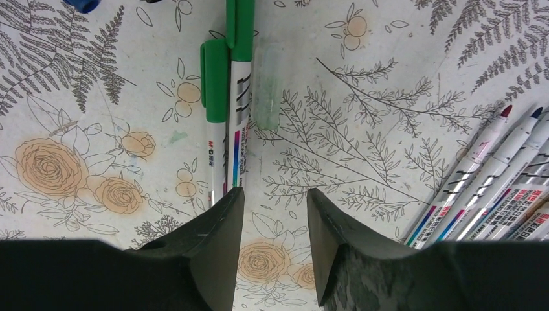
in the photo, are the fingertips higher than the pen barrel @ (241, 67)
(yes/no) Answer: no
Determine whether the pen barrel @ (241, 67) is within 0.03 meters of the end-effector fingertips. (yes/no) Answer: no
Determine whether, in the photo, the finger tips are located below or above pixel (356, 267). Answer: above
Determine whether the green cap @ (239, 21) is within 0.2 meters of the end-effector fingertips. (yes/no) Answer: yes
